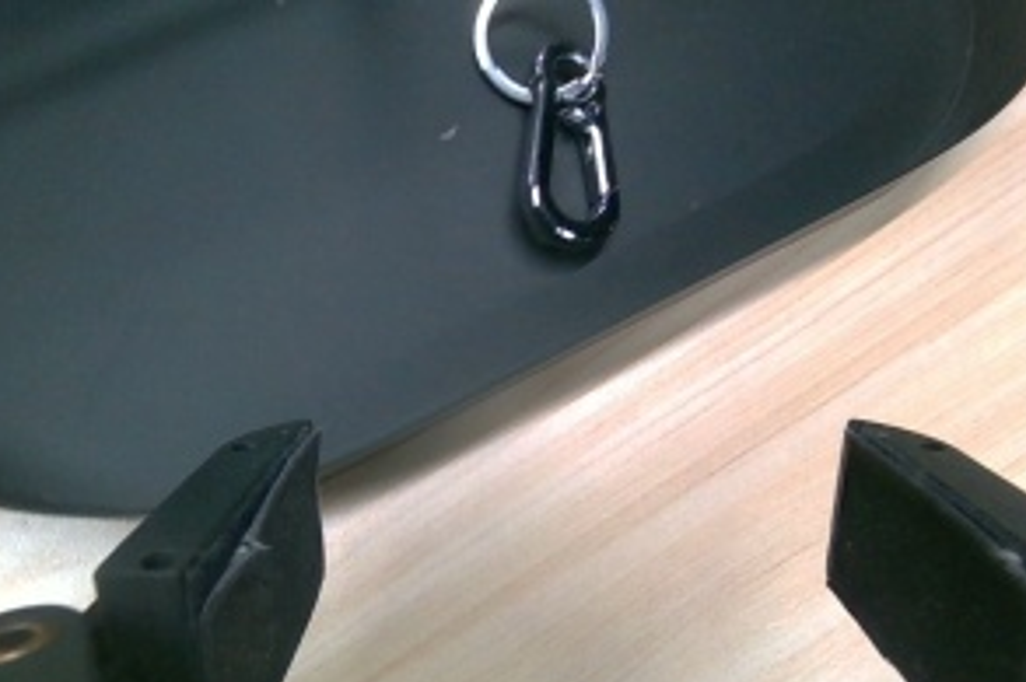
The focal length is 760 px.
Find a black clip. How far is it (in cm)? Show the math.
Location: (569, 113)
Edges: (527, 148), (607, 148)
Span in the image = 607 - 527 = 80 px
Real span ≈ 1.9 cm
Depth = focal length × real span / span in the image = 760 × 1.9 / 80 = 18.1 cm
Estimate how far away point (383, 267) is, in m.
0.165
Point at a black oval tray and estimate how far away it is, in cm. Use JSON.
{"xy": [145, 236], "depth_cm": 15.8}
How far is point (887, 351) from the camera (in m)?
0.182
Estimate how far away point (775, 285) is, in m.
0.180
